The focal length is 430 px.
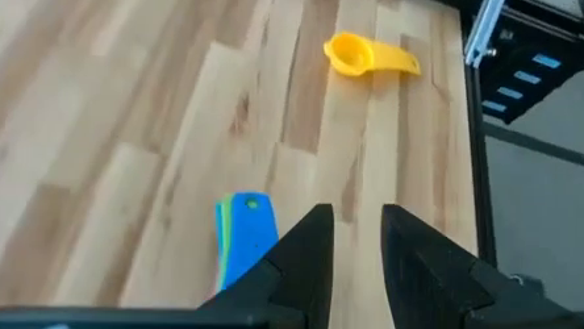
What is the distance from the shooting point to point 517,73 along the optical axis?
0.682 meters

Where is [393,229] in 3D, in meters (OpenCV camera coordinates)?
(0.022, 0.014, 0.092)

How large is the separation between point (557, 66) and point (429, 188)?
0.401 meters

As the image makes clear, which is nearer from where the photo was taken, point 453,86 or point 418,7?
point 453,86

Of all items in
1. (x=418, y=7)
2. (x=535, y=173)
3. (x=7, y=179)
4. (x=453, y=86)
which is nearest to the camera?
(x=7, y=179)

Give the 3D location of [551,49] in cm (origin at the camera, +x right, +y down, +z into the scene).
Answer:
(41.2, -18.3, 63.7)

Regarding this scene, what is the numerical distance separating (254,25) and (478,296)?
18.38 inches

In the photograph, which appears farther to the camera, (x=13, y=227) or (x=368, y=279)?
(x=368, y=279)

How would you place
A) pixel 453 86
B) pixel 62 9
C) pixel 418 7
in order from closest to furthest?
pixel 62 9, pixel 453 86, pixel 418 7

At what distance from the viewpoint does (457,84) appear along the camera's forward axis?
535mm

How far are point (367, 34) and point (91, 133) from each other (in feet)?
1.107

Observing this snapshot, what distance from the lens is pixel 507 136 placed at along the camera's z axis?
1783mm

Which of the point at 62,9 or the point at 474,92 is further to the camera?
the point at 474,92

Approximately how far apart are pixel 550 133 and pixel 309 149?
1.859 m

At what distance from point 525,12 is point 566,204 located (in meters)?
1.378

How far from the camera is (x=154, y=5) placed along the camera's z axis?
46.2 centimetres

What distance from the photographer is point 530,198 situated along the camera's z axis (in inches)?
65.09

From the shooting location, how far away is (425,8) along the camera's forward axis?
1.935 ft

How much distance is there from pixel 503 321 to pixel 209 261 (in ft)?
1.072

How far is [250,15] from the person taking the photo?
0.493 meters

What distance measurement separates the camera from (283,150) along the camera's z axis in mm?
423

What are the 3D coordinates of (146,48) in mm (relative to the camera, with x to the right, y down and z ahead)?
(-145, -117, 435)

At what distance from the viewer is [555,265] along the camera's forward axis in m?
1.538
